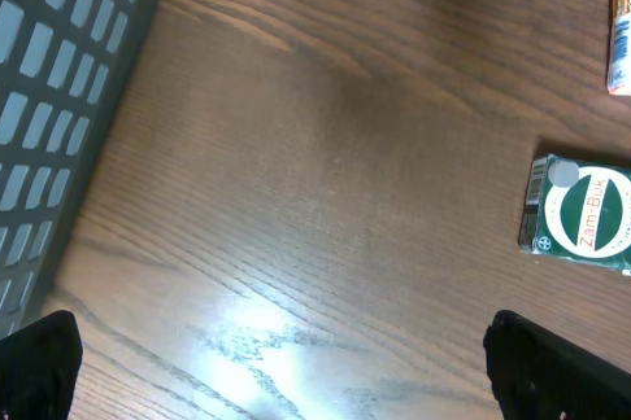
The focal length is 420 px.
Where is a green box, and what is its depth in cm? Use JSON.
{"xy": [588, 197], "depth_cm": 25.7}
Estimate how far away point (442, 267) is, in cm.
28.9
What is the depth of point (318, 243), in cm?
30.0
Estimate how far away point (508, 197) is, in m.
0.286
